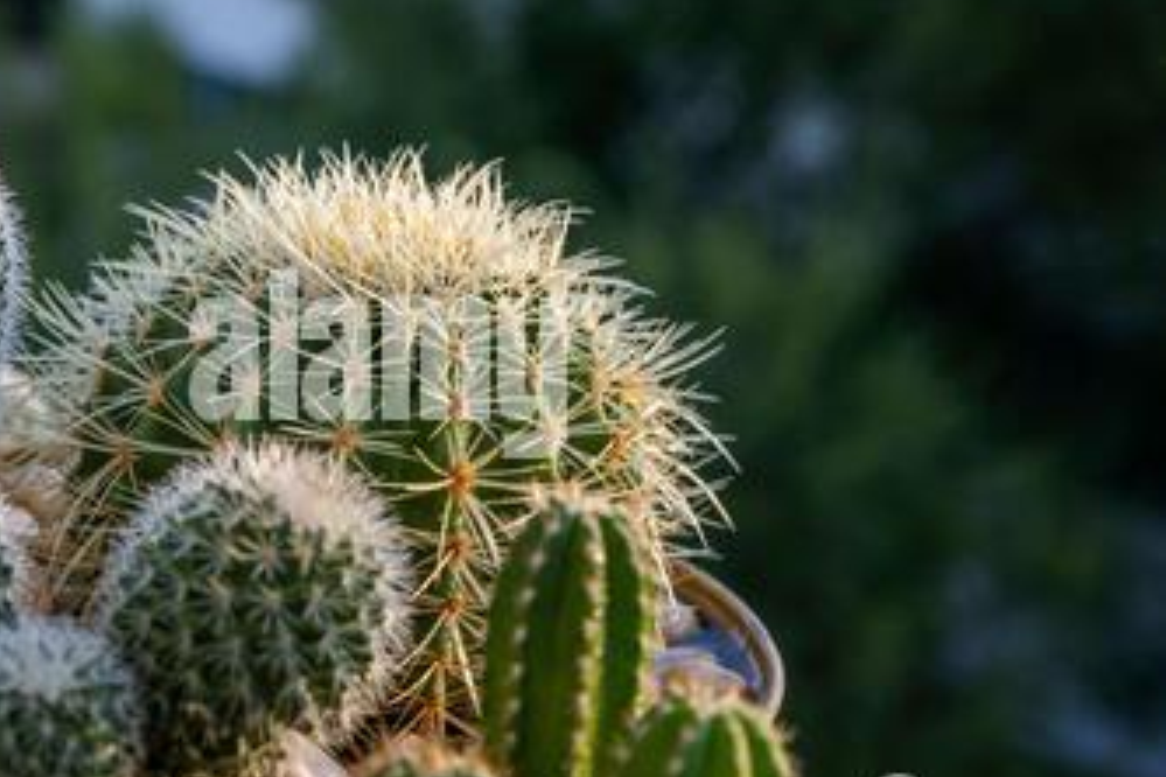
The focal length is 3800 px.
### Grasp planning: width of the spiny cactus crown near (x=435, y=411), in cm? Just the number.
11.4

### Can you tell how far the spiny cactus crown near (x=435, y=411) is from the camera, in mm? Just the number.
615

